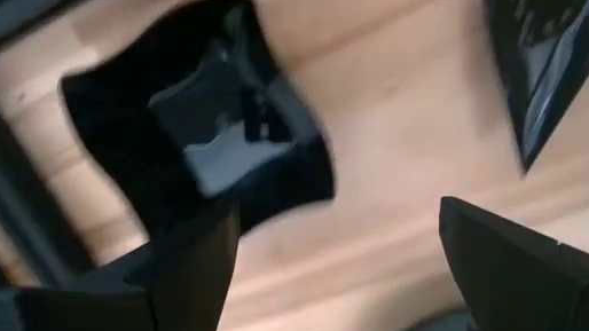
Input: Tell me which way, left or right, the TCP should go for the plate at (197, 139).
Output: left
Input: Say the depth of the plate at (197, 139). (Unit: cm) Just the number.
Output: 16.7
